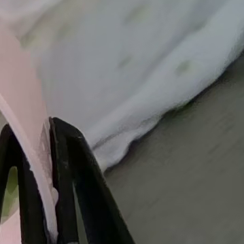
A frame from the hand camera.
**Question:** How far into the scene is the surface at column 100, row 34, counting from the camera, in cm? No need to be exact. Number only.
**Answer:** 34

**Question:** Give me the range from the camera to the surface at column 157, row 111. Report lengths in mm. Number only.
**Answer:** 353

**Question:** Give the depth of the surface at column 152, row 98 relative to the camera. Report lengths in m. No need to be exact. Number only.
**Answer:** 0.35

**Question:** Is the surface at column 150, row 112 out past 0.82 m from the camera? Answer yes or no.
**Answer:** No

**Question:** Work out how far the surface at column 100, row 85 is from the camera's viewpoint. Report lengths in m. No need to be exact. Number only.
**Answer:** 0.34

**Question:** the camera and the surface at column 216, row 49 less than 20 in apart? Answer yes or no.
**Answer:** Yes

